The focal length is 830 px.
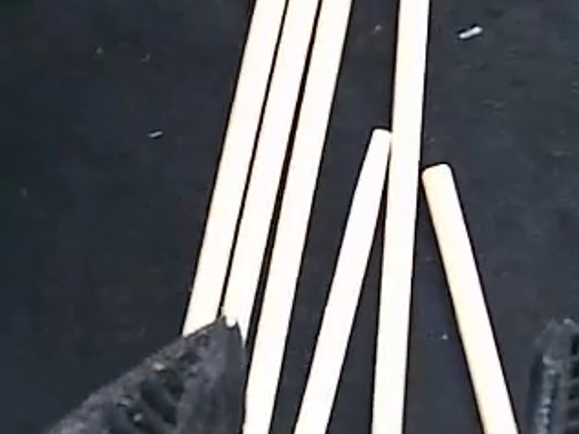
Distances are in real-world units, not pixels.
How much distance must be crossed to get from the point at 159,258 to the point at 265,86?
0.041 metres

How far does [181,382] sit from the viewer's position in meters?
0.116

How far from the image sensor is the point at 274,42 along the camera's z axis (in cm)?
16.9

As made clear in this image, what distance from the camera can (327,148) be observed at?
0.549ft

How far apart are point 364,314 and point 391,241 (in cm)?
1.6

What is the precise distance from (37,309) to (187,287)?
0.030 meters

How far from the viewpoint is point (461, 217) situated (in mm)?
166

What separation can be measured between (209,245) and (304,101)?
35 mm

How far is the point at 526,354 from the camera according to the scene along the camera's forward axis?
165 mm

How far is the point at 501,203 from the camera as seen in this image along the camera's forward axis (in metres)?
0.167

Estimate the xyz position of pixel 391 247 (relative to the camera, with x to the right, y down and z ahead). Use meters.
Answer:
(0.020, 0.006, 0.165)

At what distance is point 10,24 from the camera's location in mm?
170

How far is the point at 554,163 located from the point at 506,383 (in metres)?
0.045

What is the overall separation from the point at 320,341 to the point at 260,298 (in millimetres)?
15

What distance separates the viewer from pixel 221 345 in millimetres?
124

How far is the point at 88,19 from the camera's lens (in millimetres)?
170

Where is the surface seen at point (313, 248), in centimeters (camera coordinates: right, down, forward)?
(0.5, 0.6, 16.6)

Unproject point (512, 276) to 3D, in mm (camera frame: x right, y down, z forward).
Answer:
(45, 12, 166)
